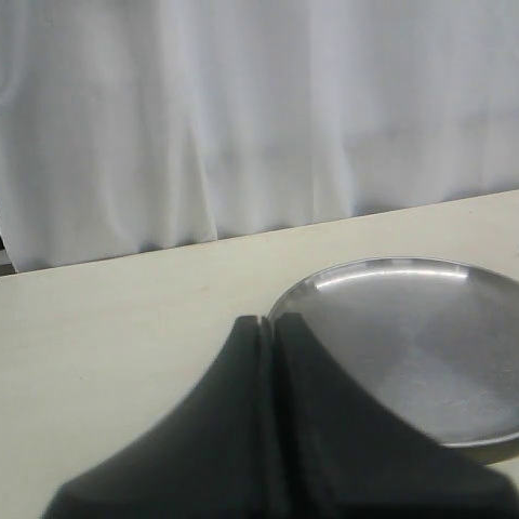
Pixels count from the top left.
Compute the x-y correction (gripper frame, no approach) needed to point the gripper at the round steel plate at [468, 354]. Right: 158 mm and down: 167 mm.
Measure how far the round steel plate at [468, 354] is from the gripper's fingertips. 352 mm.
